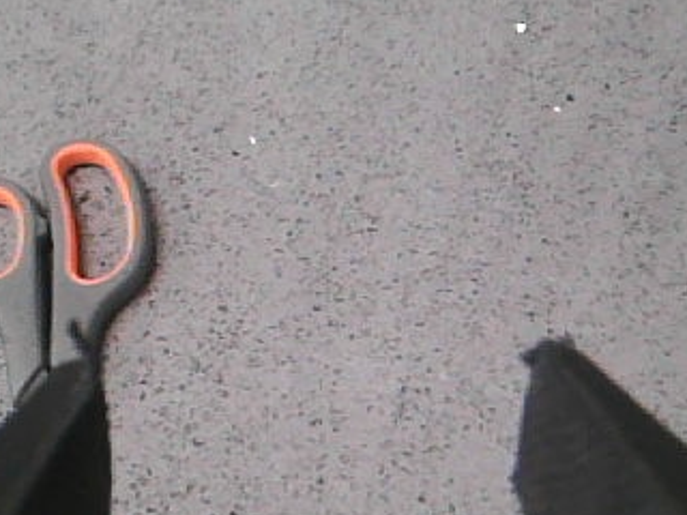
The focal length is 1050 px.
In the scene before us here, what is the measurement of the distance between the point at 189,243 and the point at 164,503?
0.095 metres

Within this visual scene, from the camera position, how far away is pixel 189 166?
15.68 inches

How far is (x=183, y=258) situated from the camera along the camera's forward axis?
37.3 centimetres

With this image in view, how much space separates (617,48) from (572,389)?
35.6cm

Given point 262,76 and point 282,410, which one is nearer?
point 282,410

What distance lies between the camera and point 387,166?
0.397 metres

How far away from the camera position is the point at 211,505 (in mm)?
321

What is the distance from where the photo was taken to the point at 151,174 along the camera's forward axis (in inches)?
15.57

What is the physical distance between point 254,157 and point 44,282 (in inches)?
3.61

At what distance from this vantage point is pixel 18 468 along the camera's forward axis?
89mm

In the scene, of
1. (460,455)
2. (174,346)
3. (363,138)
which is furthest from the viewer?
(363,138)

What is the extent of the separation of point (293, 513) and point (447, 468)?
0.048 metres

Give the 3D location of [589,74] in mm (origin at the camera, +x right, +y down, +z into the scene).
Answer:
(100, -74, 424)

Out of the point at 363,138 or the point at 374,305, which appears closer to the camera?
the point at 374,305

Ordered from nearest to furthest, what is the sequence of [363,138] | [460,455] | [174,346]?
[460,455] → [174,346] → [363,138]

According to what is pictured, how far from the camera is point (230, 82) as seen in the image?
16.69 inches

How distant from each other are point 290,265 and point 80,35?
0.499 feet

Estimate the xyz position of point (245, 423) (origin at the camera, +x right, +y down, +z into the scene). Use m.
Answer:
(-0.031, 0.052, 0.336)

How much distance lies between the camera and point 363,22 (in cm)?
44.3

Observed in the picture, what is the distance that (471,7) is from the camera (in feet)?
1.470

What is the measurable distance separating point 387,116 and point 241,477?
0.511 feet

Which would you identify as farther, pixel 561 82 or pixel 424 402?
pixel 561 82

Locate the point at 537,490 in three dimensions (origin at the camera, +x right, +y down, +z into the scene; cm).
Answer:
(2.0, 2.3, 11.0)
